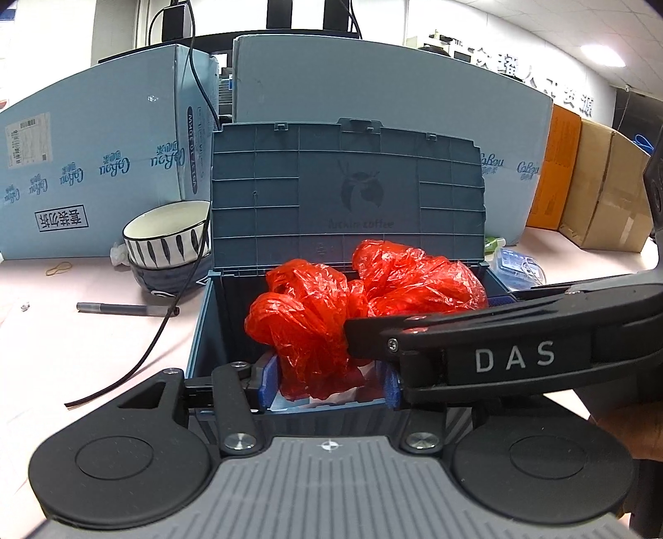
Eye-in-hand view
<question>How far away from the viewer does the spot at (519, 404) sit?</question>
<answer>Depth: 6.8 cm.</answer>
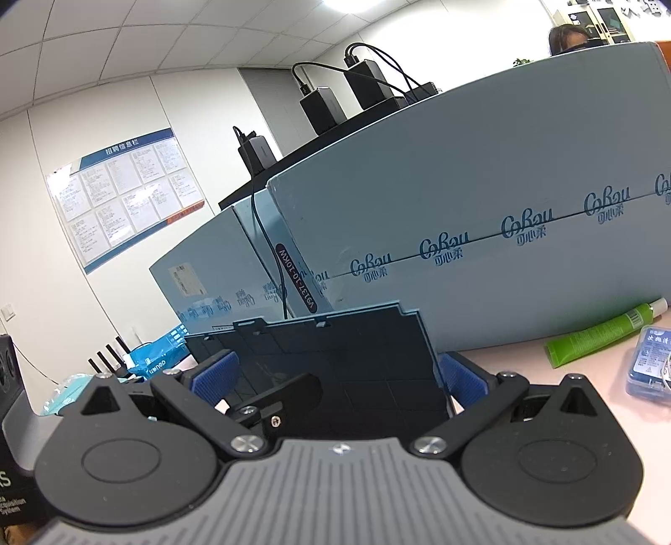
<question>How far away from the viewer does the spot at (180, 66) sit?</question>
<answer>Depth: 212.1 cm.</answer>
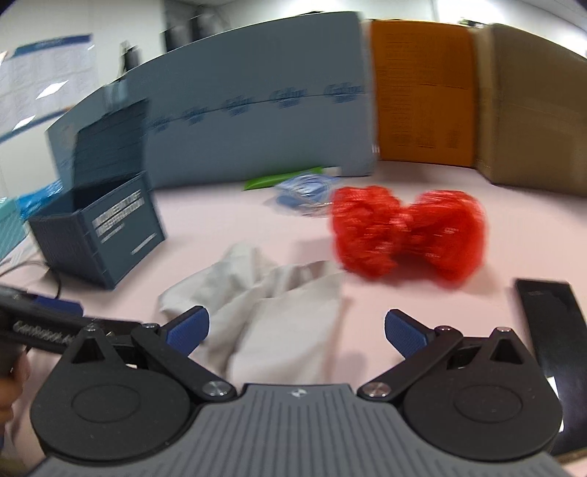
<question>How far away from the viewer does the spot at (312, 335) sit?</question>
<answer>Depth: 14.9 cm.</answer>
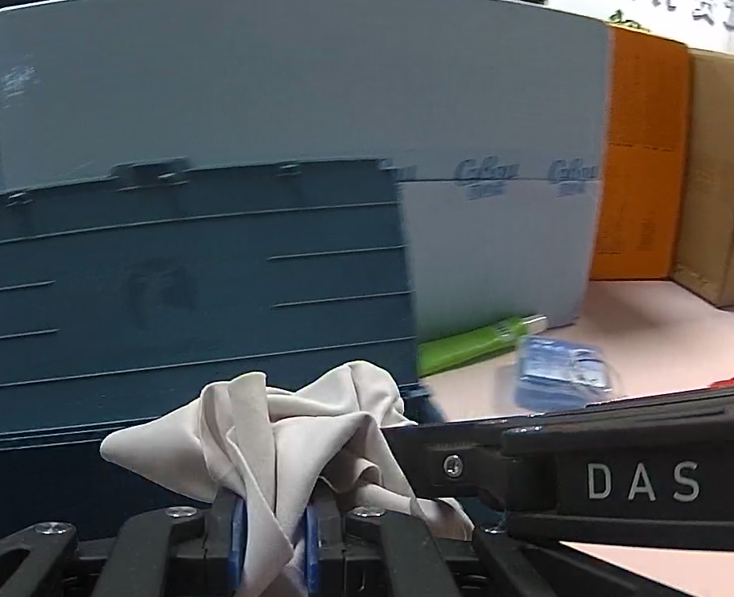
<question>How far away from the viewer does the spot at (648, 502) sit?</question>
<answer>Depth: 7.8 cm.</answer>
